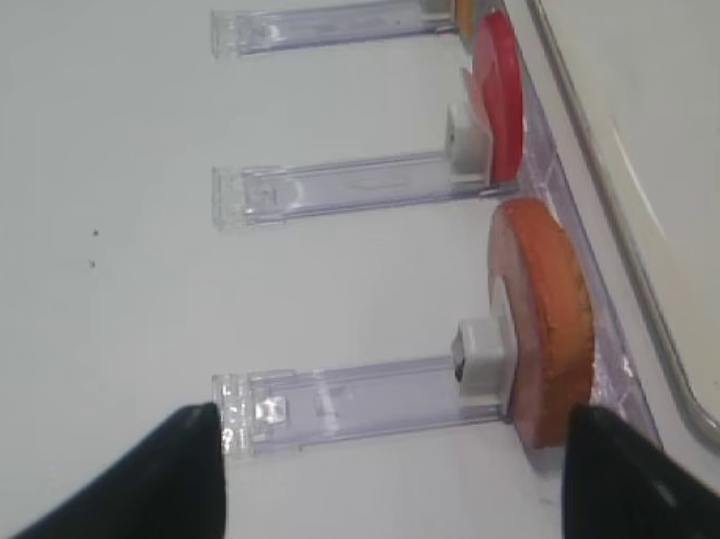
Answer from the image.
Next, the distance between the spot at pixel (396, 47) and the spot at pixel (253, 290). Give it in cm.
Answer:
The direct distance between the spot at pixel (396, 47) and the spot at pixel (253, 290) works out to 19.3 cm.
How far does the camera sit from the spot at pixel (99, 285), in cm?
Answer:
The z-distance from the camera to the spot at pixel (99, 285) is 38.7 cm.
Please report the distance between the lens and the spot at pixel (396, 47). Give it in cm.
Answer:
The spot at pixel (396, 47) appears at a camera distance of 47.7 cm.
